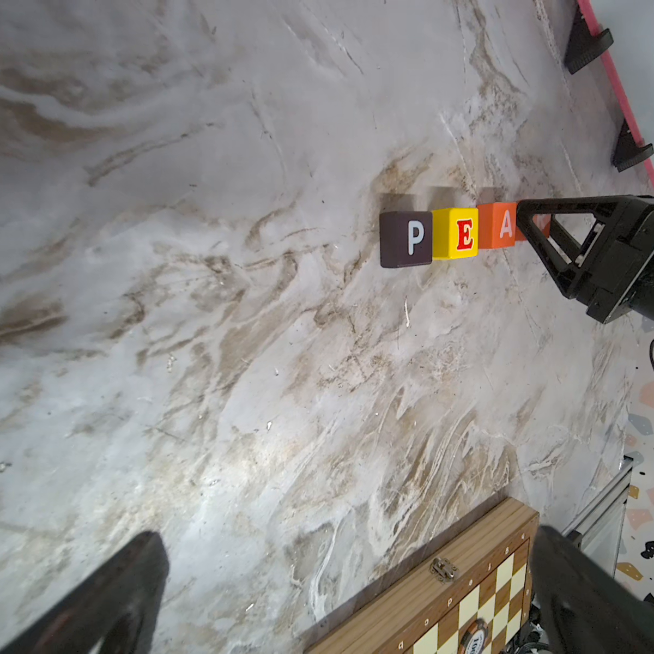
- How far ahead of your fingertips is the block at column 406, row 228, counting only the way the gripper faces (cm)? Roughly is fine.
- approximately 15 cm
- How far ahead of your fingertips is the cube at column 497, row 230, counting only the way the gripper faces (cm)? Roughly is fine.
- approximately 20 cm
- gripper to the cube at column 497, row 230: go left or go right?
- right
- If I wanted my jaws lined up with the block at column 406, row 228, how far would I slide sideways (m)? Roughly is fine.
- right by 0.03 m
